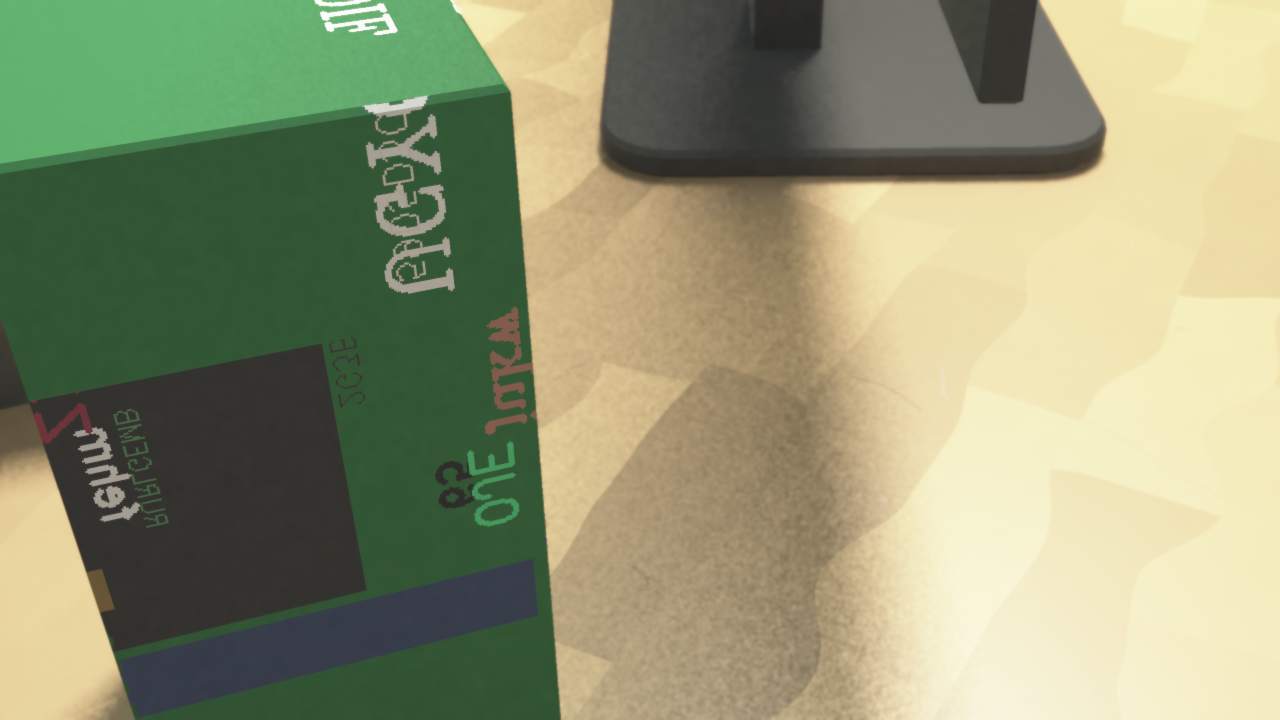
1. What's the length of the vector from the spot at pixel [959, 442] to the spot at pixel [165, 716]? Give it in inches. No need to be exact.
8 inches
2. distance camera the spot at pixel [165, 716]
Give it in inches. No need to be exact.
8 inches
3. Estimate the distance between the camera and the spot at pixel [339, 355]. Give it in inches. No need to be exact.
7 inches
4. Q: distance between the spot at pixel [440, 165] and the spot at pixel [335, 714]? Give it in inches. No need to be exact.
4 inches
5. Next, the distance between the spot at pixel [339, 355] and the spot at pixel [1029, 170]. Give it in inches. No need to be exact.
13 inches
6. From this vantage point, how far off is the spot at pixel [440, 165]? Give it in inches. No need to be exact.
7 inches
